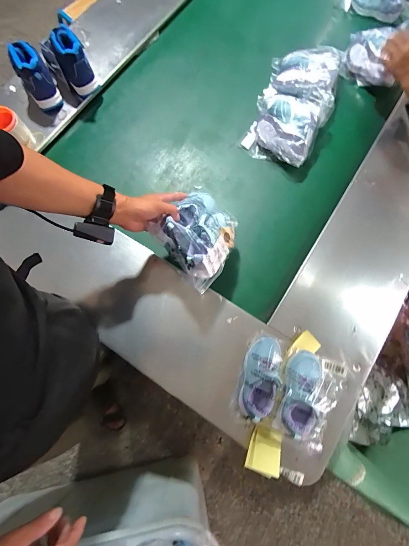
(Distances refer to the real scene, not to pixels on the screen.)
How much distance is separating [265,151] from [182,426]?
1.27 m

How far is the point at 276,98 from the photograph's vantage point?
77.9 centimetres

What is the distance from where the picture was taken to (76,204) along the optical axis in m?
0.49

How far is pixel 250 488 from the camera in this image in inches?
47.00

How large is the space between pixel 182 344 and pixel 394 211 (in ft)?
2.49

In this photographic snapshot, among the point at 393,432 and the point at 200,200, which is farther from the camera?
the point at 393,432

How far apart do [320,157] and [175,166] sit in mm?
430

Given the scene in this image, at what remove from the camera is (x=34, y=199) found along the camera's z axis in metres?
0.45

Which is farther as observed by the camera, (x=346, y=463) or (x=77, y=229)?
(x=346, y=463)

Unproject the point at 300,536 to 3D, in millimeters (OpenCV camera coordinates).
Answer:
(386, 1053, 1113)

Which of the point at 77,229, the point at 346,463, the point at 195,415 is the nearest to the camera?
the point at 77,229

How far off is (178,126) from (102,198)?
500 millimetres

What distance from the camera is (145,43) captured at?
91.0 cm

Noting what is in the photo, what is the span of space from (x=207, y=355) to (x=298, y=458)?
0.901 feet

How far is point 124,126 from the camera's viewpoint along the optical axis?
834 millimetres

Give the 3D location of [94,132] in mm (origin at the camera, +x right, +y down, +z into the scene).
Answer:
(-329, -421, 821)

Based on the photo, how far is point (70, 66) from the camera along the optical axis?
0.74m

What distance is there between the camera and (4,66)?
1805 mm

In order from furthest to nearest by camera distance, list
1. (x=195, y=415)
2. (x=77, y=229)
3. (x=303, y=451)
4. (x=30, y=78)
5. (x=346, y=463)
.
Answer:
1. (x=195, y=415)
2. (x=30, y=78)
3. (x=346, y=463)
4. (x=303, y=451)
5. (x=77, y=229)

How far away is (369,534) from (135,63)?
1.96 metres

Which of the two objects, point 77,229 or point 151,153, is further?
point 151,153

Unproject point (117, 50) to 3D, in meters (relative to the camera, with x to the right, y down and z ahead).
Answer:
(-0.280, -0.722, 0.881)

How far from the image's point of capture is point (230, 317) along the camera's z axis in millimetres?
652
